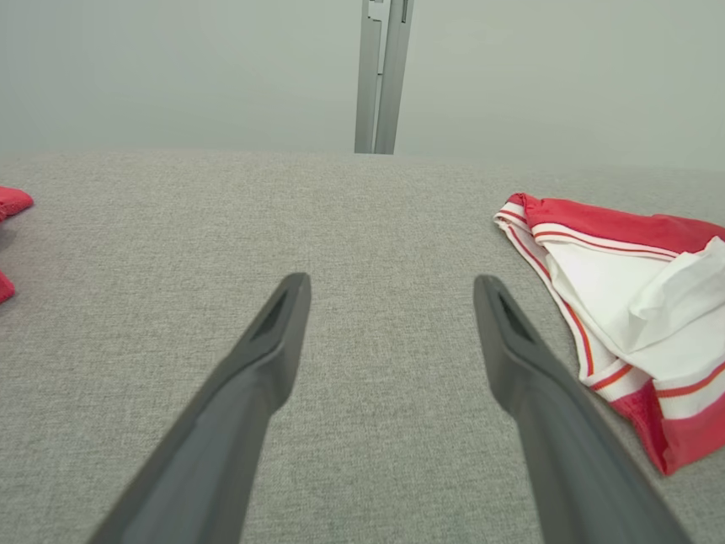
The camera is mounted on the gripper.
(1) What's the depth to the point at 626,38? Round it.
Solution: around 70 cm
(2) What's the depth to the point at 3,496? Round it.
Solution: around 16 cm
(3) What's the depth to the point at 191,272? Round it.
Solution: around 26 cm
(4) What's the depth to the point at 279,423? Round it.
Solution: around 19 cm
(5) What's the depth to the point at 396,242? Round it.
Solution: around 30 cm
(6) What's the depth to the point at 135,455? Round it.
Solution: around 18 cm
